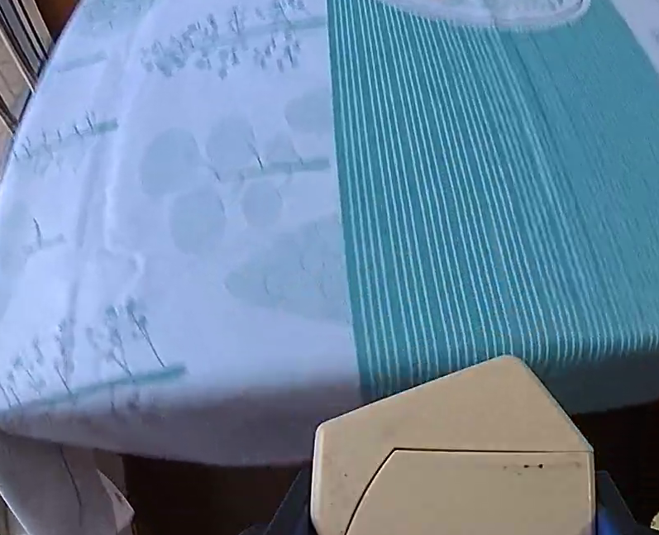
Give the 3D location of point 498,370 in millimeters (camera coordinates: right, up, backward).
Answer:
(37, -22, -105)

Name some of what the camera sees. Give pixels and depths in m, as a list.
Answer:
- counter [250,259]: 0.237 m
- cream box [457,465]: 0.094 m

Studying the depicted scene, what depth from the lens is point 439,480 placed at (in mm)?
94

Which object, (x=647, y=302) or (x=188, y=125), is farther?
(x=188, y=125)

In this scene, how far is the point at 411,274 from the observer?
227 millimetres

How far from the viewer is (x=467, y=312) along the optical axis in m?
0.216

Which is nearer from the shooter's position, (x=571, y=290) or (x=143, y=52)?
(x=571, y=290)

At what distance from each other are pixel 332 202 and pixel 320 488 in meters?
0.169

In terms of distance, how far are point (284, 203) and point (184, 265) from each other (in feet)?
0.184

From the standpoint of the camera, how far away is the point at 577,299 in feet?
0.708

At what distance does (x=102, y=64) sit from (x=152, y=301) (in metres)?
0.204

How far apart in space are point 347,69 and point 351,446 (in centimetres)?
24.9

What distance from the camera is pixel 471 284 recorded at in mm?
223

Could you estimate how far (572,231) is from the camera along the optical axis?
23.3cm

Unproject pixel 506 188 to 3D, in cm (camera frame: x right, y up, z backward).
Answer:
(8.8, 4.2, -24.7)

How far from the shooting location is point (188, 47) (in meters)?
0.317

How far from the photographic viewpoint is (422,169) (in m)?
0.255

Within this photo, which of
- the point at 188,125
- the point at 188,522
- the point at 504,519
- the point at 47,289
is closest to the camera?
the point at 504,519
